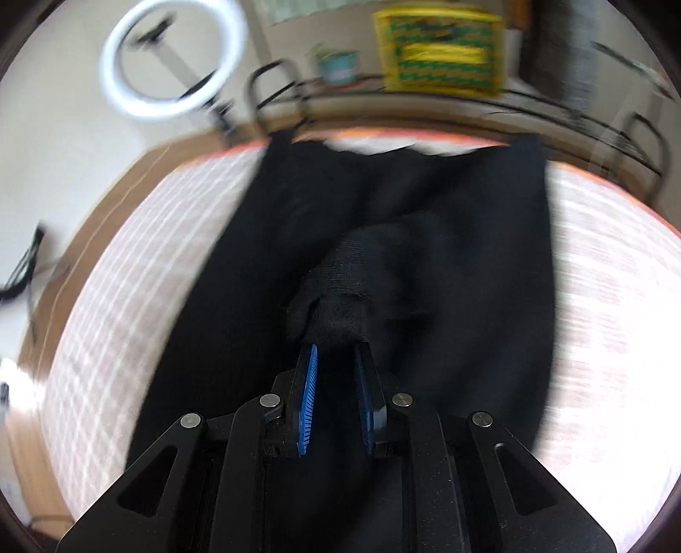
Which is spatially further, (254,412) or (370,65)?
(370,65)

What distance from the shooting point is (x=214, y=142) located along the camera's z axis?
1.214 m

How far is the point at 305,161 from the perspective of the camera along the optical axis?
22.0 centimetres

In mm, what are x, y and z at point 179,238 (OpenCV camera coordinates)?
(-182, -54, 264)

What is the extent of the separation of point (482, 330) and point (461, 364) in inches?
0.87

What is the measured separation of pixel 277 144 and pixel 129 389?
0.283 meters

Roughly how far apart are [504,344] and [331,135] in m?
0.312

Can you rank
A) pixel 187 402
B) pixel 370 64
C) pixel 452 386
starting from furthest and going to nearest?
1. pixel 370 64
2. pixel 187 402
3. pixel 452 386

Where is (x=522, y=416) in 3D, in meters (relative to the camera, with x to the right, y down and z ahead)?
(0.096, 0.068, 0.095)

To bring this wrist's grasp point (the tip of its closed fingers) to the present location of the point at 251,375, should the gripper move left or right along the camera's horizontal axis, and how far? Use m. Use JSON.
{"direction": "left", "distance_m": 0.047}

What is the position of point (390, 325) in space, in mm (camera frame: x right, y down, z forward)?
(27, 20, 123)

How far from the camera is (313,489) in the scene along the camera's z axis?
0.288ft

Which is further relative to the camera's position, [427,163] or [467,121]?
[467,121]

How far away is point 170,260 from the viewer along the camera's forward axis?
24.4 centimetres

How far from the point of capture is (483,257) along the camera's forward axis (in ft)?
0.438

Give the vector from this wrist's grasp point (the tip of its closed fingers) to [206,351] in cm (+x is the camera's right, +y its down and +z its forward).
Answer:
(-8.2, 0.6, 1.8)

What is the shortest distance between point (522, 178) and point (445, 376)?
167mm

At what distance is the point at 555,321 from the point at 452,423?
0.341ft

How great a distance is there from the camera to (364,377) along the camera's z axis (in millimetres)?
87

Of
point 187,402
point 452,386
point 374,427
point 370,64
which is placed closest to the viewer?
point 374,427

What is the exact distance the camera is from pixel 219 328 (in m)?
0.154

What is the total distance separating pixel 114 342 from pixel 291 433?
0.889 ft

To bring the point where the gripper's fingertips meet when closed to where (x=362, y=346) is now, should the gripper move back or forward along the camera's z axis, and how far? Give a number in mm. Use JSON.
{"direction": "back", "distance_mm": 21}

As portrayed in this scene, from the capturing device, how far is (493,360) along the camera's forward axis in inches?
4.32

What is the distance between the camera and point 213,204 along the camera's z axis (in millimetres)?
281

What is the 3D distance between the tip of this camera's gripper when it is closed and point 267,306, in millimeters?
55
